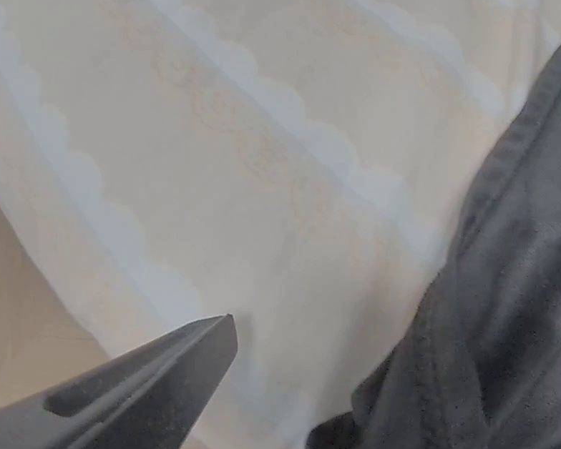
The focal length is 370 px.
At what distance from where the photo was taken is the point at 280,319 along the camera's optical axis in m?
0.127

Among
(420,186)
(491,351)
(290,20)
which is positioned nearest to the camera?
(491,351)

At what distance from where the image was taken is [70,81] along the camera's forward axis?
0.506 ft

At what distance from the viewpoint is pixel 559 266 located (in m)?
0.116

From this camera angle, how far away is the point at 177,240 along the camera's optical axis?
13.6 centimetres

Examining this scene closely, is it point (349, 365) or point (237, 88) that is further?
point (237, 88)

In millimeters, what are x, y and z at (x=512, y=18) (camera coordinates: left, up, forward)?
(-125, 113, 157)

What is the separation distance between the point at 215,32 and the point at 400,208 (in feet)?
0.369

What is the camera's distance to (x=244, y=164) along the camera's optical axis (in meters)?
0.141

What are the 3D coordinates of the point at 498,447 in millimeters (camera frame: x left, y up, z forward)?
(-65, -78, 103)

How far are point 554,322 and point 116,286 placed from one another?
0.520 feet

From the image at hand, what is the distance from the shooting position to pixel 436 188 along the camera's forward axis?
0.442 feet

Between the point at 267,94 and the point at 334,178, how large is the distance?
4.5 cm

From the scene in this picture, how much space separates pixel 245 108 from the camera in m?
0.147

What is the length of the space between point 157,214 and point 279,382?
71 mm

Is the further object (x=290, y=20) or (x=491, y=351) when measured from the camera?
(x=290, y=20)

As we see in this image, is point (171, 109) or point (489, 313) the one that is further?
point (171, 109)

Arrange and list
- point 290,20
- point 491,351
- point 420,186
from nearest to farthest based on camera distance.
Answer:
point 491,351 < point 420,186 < point 290,20

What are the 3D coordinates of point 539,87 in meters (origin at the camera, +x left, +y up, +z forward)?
(-0.122, 0.063, 0.139)

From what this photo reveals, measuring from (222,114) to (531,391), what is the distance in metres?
0.153

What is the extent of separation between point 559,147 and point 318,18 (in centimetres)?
13.0

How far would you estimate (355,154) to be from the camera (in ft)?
0.458

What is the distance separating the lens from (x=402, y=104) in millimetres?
144
